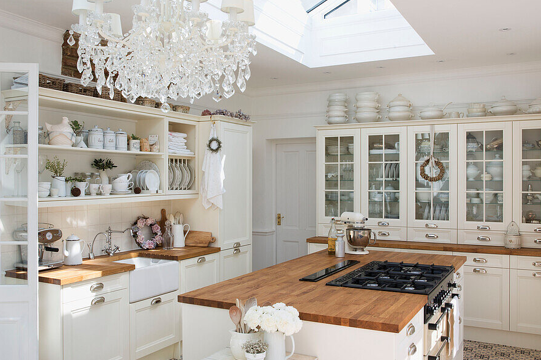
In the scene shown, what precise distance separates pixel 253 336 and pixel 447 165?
12.3 feet

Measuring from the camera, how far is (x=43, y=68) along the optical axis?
149 inches

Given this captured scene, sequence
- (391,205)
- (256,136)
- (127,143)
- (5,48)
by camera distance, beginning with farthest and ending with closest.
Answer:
(256,136) > (391,205) > (127,143) > (5,48)

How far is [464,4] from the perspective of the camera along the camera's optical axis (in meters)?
3.42

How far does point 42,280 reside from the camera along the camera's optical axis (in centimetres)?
333

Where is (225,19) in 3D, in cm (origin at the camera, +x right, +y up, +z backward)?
(-37, 129, -396)

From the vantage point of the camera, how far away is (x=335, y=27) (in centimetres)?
523

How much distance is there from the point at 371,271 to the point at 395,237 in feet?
7.32

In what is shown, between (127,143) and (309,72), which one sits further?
(309,72)

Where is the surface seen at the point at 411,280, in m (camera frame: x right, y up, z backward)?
(0.86, -0.61, -3.02)

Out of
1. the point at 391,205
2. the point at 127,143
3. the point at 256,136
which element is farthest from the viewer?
the point at 256,136

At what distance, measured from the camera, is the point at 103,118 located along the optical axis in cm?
430

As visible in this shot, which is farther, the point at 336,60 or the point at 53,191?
the point at 336,60

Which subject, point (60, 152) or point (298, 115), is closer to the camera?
point (60, 152)

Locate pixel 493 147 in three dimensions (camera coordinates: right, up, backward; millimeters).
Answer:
(2254, 323, -5071)

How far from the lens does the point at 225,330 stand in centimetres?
254

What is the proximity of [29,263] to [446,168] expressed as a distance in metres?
4.06

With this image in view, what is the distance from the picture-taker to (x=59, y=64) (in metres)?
3.93

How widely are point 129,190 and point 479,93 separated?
382cm

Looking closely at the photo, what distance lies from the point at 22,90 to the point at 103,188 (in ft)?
3.41

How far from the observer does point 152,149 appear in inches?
177

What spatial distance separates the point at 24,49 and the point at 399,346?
3.31 metres

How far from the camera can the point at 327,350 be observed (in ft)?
7.58
